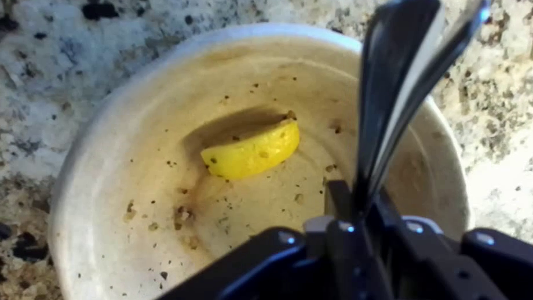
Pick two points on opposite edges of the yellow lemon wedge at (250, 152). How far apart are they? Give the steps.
Real span ≈ 5.6 cm
Edges: (208, 171), (299, 131)
Apparent span = sqrt((299 - 208)^2 + (171 - 131)^2) = 99 px
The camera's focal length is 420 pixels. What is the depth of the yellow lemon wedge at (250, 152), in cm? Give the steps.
Distance from the camera = focal length * real span / apparent span = 420 * 5.6 / 99 = 23.8 cm
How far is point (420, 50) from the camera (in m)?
0.123
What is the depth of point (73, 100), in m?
0.237
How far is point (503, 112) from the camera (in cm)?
28.3
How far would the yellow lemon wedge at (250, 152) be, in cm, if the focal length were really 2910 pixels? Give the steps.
Distance from the camera = focal length * real span / apparent span = 2910 * 5.6 / 99 = 164.6 cm
